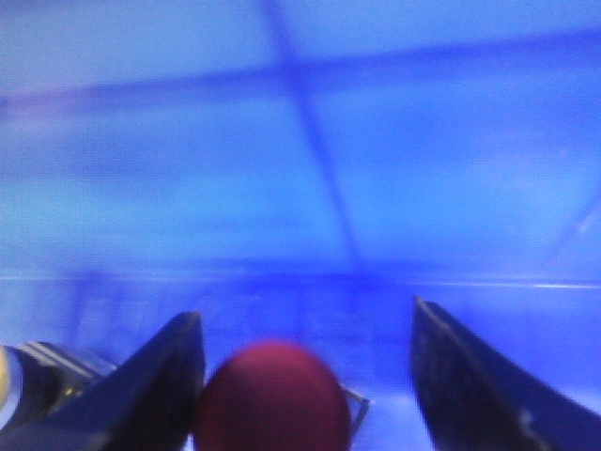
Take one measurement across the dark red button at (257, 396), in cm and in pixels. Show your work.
True span: about 3.2 cm
Opposite edges: (200, 396), (346, 396)
Span in pixels = 346 - 200 = 146 px
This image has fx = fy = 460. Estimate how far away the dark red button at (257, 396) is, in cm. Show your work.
Distance = focal length * true span / span in pixels = 460 * 3.2 / 146 = 10.1 cm
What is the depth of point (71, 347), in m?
0.21
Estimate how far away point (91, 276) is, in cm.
22.5
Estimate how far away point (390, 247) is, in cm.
16.6
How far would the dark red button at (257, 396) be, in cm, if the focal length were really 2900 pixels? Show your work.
Distance = focal length * true span / span in pixels = 2900 * 3.2 / 146 = 63.6 cm
